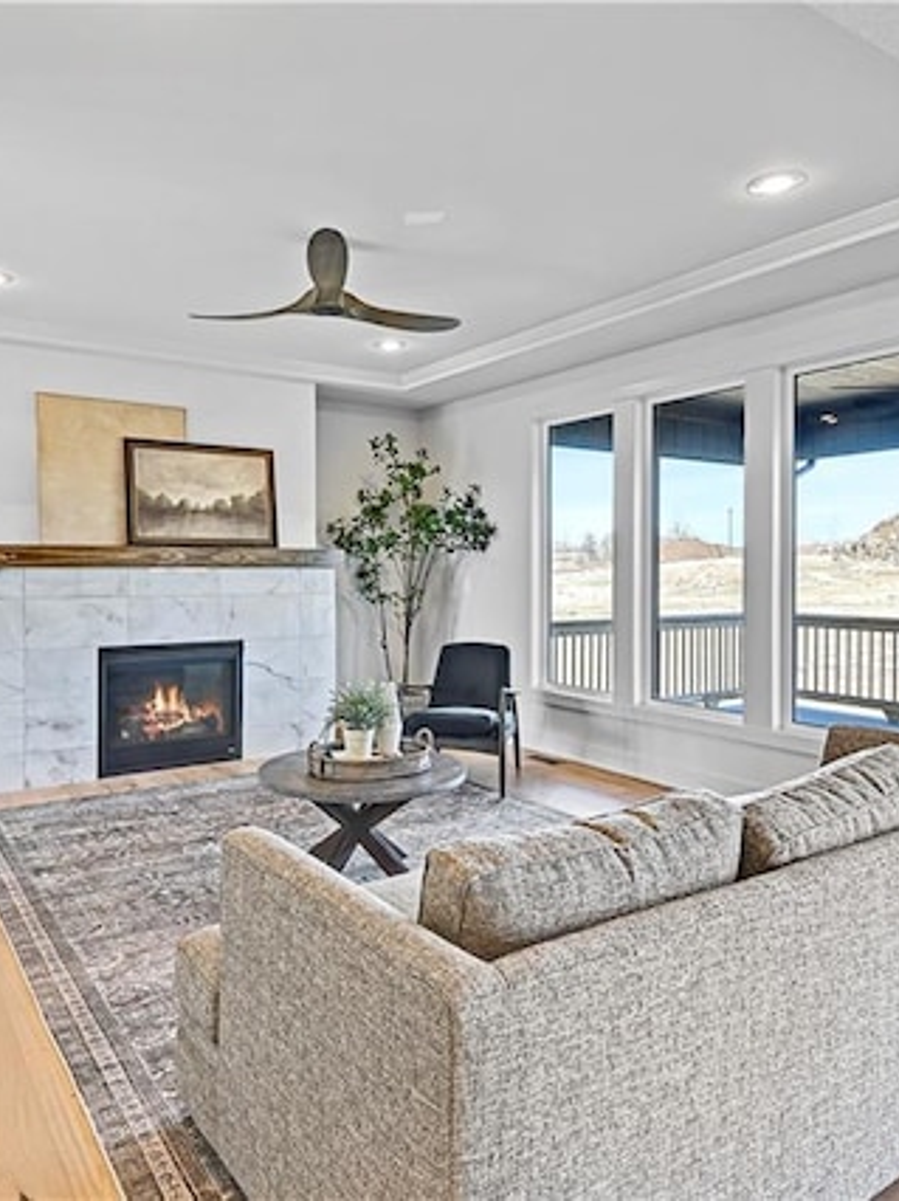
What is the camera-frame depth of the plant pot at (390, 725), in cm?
360.4
